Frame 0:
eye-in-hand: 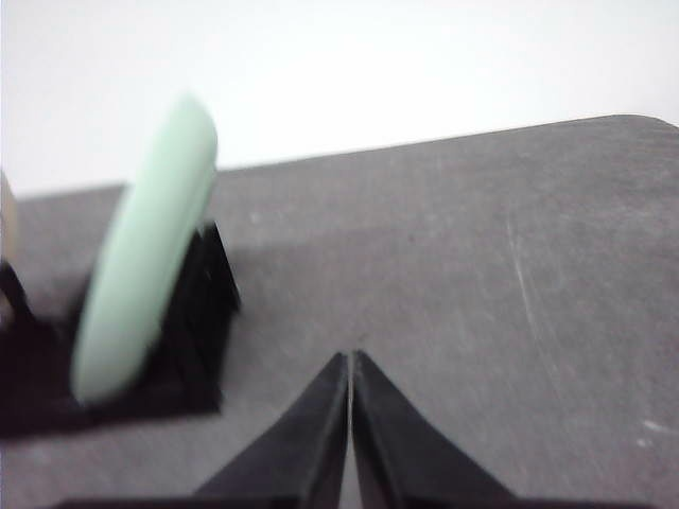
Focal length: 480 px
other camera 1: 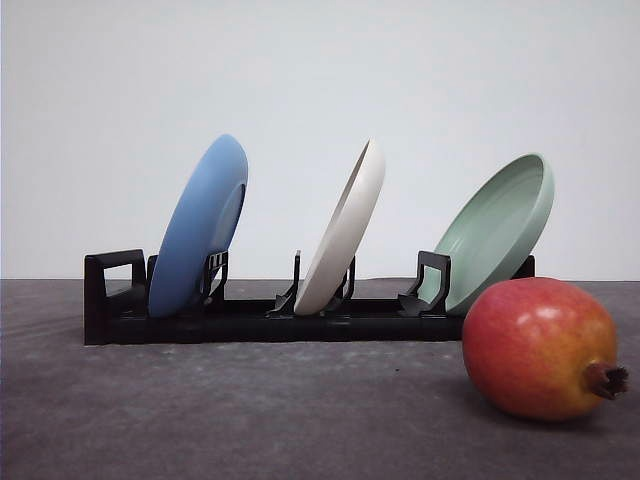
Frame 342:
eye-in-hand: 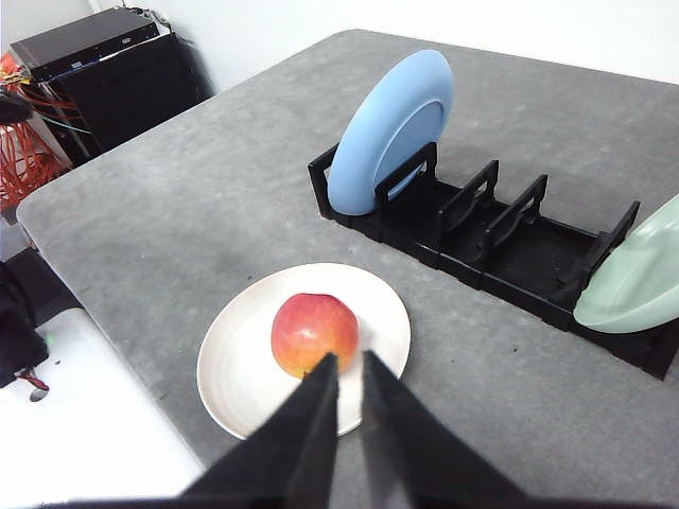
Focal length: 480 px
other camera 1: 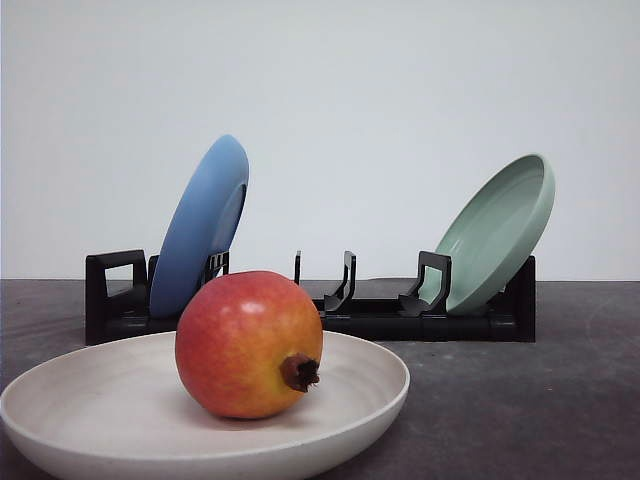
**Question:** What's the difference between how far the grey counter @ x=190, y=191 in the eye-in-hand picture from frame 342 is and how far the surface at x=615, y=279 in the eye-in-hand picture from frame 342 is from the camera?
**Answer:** approx. 28.0 centimetres

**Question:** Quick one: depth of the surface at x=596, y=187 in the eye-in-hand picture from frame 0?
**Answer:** approx. 49.0 centimetres

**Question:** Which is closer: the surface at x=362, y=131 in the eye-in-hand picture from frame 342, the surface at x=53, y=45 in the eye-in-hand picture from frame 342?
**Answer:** the surface at x=362, y=131 in the eye-in-hand picture from frame 342

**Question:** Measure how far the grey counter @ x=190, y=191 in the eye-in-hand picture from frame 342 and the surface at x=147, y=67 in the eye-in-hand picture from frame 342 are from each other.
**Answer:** approx. 113.6 centimetres

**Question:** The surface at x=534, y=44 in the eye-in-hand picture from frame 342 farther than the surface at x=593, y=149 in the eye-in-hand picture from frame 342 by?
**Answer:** approx. 20.0 centimetres

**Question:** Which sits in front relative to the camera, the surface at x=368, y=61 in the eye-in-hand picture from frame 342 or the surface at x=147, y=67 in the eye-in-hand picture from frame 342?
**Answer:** the surface at x=368, y=61 in the eye-in-hand picture from frame 342

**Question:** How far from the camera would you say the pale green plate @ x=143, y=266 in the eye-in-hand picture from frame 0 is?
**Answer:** approx. 24.5 centimetres

